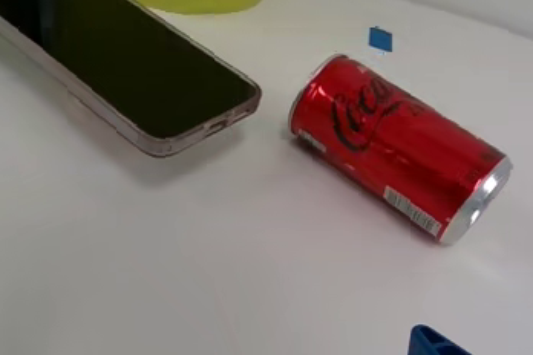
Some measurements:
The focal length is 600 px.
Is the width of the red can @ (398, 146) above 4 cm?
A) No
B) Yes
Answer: B) Yes
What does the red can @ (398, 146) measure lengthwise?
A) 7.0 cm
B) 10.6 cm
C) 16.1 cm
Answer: B) 10.6 cm
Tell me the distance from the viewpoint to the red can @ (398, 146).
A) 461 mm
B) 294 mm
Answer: B) 294 mm
